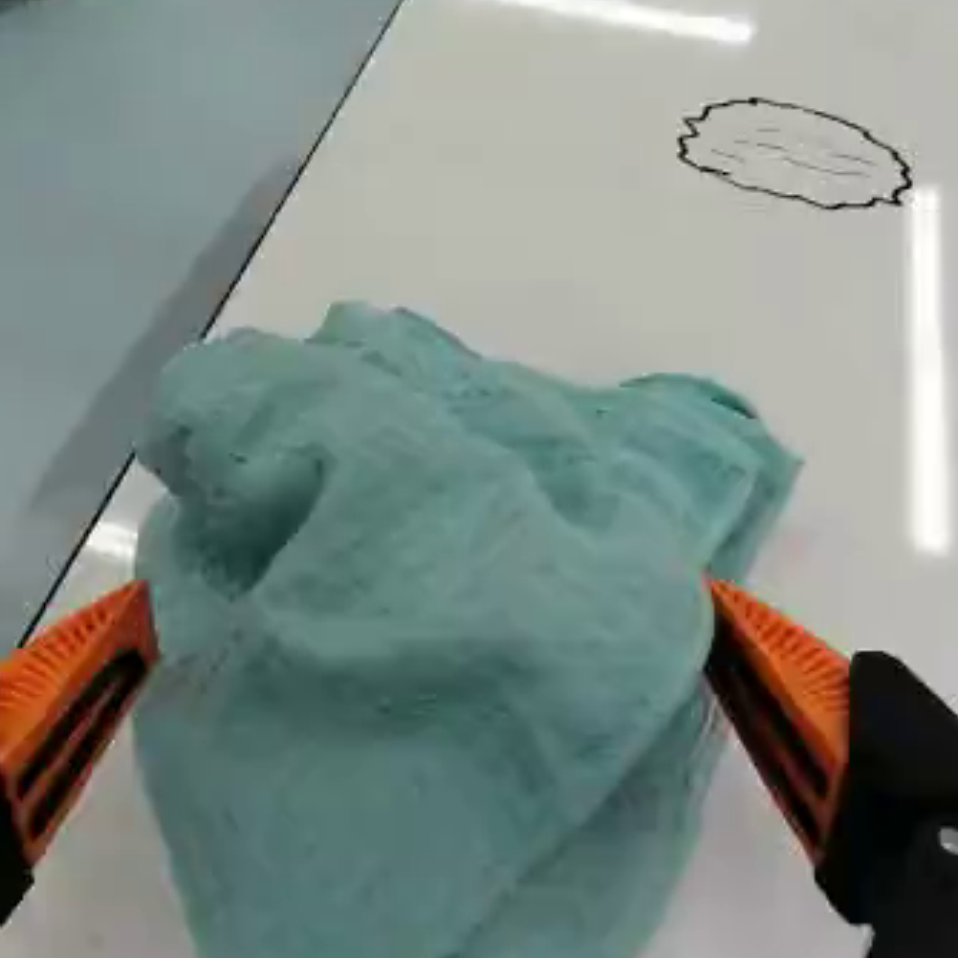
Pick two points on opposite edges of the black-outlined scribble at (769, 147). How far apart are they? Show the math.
True span ≈ 10.5 cm
Opposite edges: (683, 127), (909, 180)
Span in the image = sqrt((909 - 683)^2 + (180 - 127)^2) = 232 px
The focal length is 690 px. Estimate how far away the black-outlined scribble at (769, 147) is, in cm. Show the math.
Distance from the camera = focal length * true span / span in the image = 690 * 10.5 / 232 = 31.2 cm
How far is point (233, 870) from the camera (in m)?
0.136
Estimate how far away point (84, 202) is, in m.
1.442
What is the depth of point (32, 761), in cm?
12.6
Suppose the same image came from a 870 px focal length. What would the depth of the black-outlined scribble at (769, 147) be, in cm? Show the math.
Distance from the camera = focal length * true span / span in the image = 870 * 10.5 / 232 = 39.4 cm
